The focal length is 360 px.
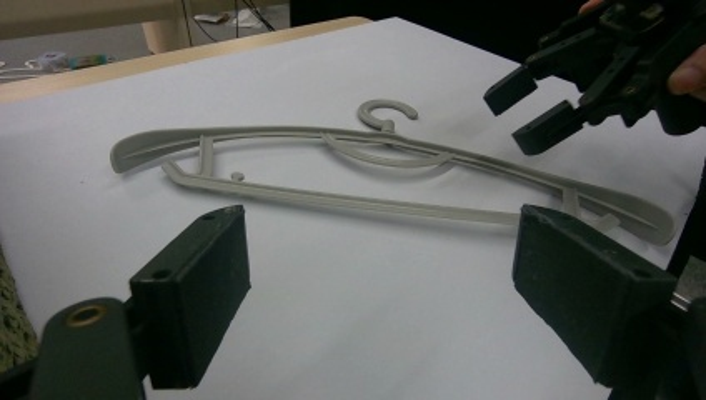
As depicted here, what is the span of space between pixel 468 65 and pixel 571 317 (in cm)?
51.1

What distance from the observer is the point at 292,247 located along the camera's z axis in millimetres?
246

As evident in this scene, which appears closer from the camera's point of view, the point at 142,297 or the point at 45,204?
the point at 142,297

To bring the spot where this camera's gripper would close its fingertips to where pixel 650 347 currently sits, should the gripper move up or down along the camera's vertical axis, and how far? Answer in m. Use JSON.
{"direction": "down", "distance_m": 0.020}

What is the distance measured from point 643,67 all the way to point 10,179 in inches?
17.45

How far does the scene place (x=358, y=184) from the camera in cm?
30.2

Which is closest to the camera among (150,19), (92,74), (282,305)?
(282,305)

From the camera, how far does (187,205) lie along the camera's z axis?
10.39 inches

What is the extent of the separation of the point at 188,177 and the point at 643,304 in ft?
0.912

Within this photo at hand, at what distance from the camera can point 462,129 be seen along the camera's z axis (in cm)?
38.7

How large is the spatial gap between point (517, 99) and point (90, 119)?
1.269 feet

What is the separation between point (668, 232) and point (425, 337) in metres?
0.207

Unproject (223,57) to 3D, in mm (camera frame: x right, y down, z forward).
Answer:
(-167, -184, 465)

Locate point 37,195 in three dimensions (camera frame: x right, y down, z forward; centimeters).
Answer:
(-22.6, -0.3, 25.7)

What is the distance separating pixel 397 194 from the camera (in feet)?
0.976

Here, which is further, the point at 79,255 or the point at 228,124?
the point at 228,124

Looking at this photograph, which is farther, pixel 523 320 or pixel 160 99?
pixel 160 99

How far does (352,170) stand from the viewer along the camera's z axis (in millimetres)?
315

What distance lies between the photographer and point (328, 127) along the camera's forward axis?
36.3cm

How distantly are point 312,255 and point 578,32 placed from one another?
0.875 ft

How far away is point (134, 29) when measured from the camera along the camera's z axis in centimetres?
209.2

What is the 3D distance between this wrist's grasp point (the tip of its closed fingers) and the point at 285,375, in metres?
0.117

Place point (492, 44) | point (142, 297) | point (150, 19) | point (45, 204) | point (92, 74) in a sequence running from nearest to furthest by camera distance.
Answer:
point (142, 297) → point (45, 204) → point (92, 74) → point (492, 44) → point (150, 19)

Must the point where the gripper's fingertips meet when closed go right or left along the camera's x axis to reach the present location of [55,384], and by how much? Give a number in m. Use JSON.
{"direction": "left", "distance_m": 0.049}

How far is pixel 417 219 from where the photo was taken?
0.278 m

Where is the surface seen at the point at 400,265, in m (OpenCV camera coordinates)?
(0.032, 0.044, 0.244)

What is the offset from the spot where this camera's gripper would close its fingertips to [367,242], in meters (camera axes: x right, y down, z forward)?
(0.000, 0.022, 0.142)
